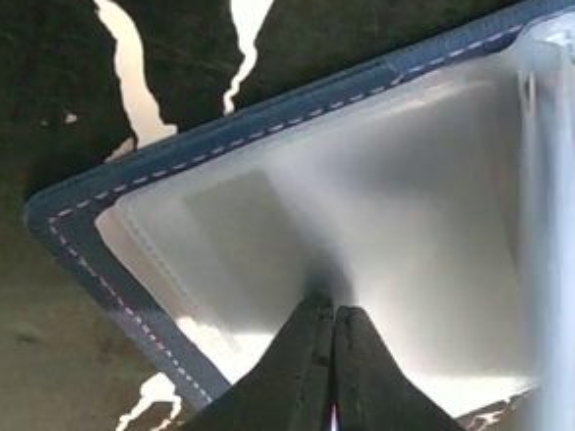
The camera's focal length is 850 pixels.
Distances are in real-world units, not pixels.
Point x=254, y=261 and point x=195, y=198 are 0.018 meters apart.
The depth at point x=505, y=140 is 0.132 meters.
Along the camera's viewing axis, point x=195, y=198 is 0.133 meters out.
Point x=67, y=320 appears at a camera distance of 0.149 meters.
